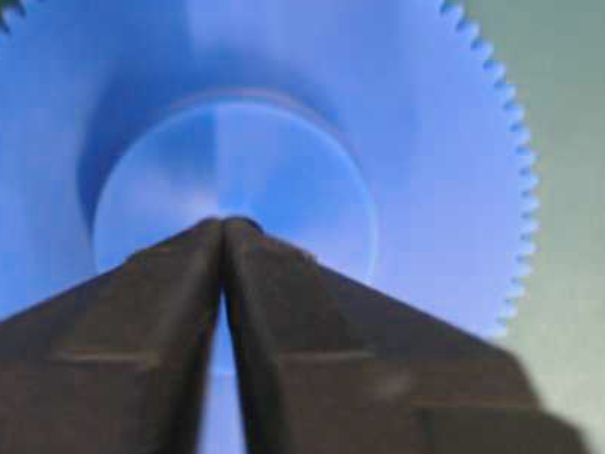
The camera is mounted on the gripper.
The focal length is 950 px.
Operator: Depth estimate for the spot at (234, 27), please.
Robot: About 0.191 m.
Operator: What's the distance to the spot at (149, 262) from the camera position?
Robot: The spot at (149, 262) sits about 0.134 m away.
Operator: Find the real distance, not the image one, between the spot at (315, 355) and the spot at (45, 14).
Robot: Approximately 0.117 m.
